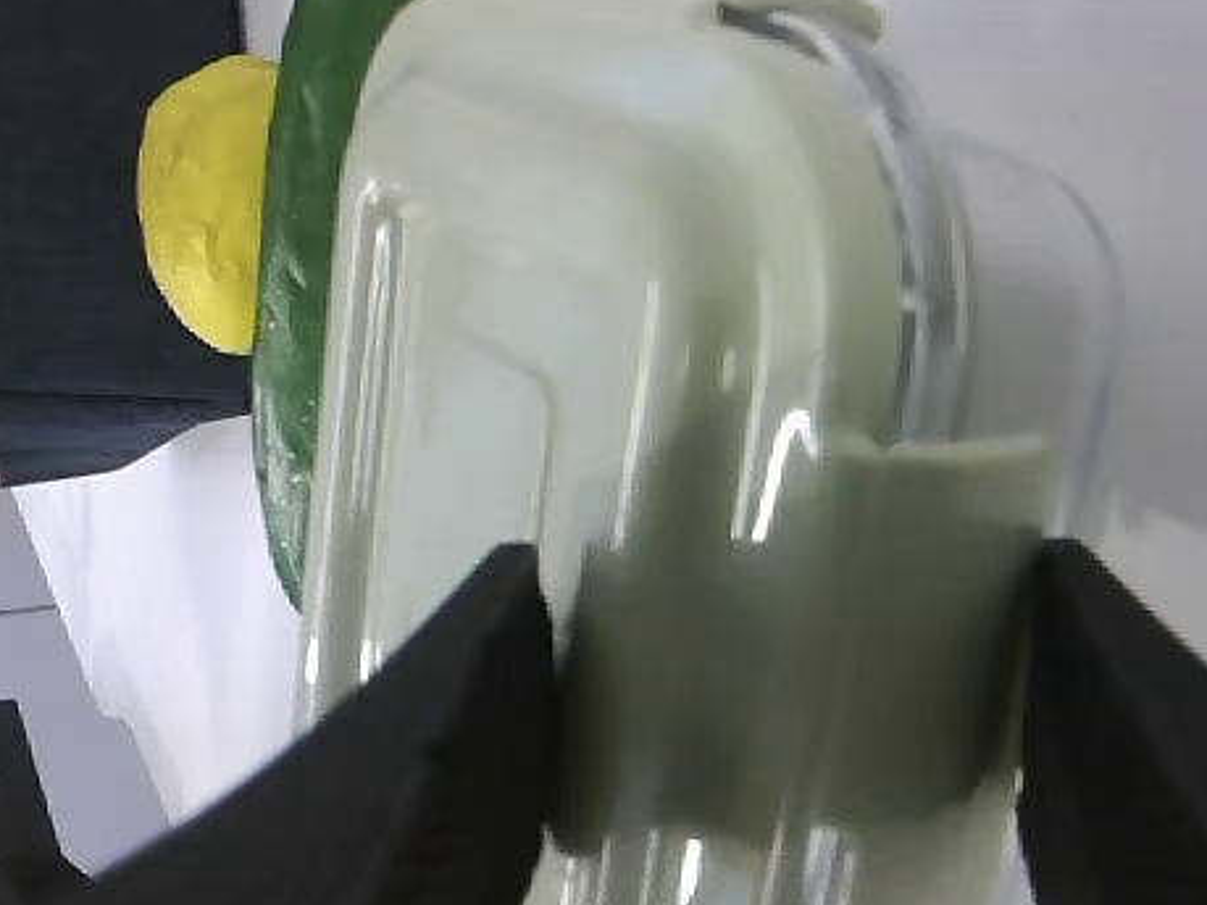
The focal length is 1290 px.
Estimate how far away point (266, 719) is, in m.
0.39
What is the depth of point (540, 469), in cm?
12.2
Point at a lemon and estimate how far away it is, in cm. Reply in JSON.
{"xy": [206, 124], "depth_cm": 29.3}
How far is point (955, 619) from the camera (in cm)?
10.5
